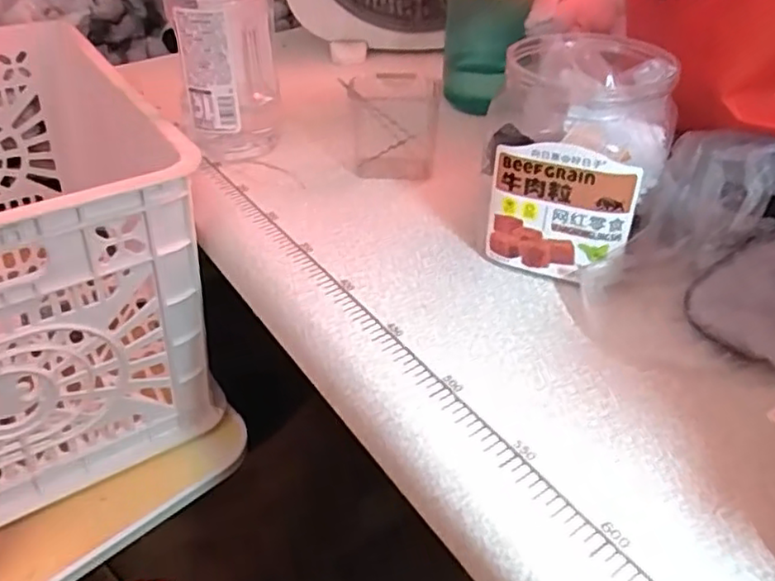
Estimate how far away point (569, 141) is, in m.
0.360
